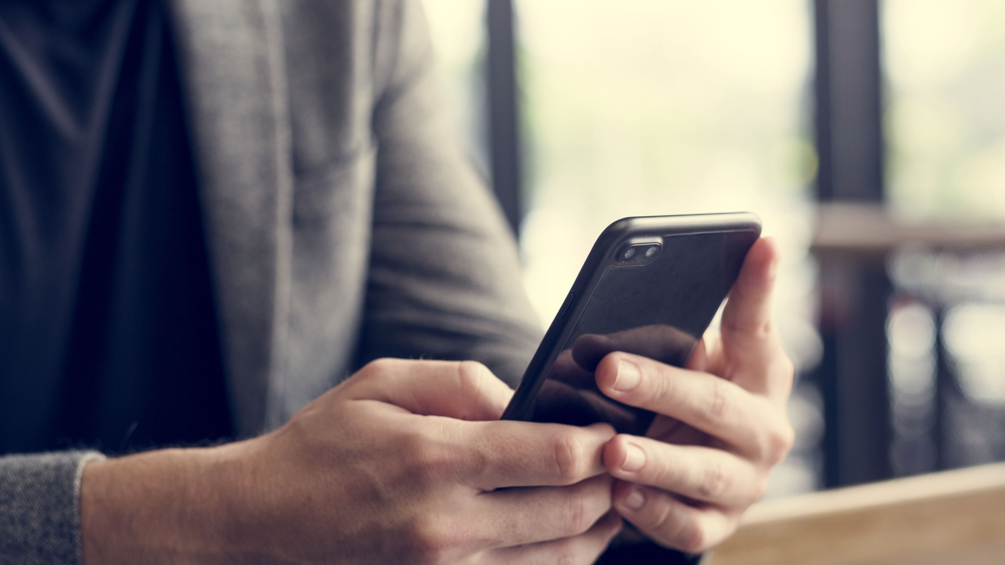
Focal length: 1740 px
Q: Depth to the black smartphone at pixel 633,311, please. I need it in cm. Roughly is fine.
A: 73 cm
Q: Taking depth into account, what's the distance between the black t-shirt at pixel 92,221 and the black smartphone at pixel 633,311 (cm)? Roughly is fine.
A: 47 cm
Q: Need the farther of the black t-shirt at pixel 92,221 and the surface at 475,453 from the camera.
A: the black t-shirt at pixel 92,221
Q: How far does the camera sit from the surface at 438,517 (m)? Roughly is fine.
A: 0.69 m
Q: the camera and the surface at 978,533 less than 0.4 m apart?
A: no
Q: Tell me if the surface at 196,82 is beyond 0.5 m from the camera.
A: yes
